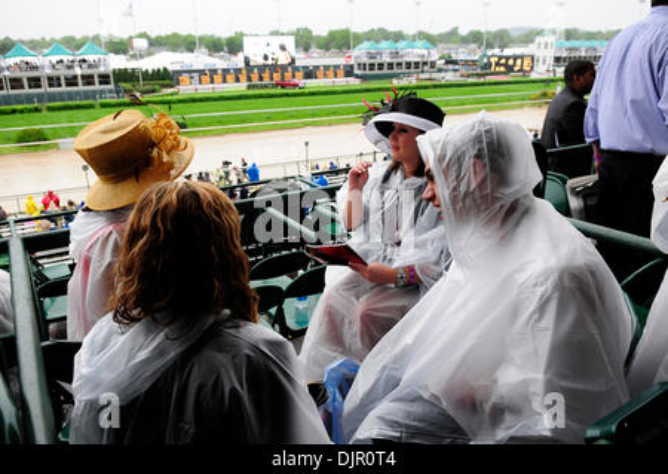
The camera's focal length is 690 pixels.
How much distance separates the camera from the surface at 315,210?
3.4m.
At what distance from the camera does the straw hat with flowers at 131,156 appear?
2.3m.
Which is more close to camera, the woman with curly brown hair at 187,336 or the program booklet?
The woman with curly brown hair.
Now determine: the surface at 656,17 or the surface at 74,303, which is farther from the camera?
The surface at 656,17.
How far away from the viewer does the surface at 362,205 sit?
2.8m.
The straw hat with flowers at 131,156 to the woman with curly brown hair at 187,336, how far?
1.0m.
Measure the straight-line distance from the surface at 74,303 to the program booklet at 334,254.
0.9m.
